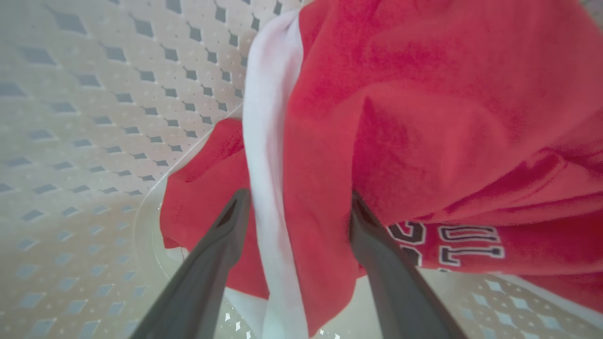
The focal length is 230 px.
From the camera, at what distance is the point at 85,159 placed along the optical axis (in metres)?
0.103

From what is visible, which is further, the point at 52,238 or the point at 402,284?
the point at 52,238

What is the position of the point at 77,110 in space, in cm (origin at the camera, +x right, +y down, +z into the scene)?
(-8.4, -2.0, 8.3)

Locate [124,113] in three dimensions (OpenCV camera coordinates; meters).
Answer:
(-0.079, -0.023, 0.101)

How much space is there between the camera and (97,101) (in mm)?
86

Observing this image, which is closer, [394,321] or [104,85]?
[394,321]

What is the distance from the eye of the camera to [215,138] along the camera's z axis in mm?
157

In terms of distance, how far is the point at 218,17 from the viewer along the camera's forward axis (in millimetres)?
93

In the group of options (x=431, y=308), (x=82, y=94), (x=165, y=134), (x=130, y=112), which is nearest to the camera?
(x=431, y=308)

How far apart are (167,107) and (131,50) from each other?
3.9 centimetres

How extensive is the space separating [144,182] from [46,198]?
55mm

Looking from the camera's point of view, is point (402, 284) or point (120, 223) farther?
point (120, 223)

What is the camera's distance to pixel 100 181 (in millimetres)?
122

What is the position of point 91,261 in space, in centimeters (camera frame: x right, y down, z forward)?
(-12.4, 5.8, 13.1)

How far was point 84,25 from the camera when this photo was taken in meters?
0.064

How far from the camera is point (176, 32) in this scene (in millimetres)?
87

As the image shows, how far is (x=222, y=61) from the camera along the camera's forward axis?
0.118m

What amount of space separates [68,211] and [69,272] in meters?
0.035

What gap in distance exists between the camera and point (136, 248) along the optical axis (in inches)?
6.15

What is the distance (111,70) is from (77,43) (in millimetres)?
15

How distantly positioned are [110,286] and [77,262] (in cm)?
2.5

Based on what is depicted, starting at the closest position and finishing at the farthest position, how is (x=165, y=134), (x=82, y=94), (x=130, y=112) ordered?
(x=82, y=94), (x=130, y=112), (x=165, y=134)
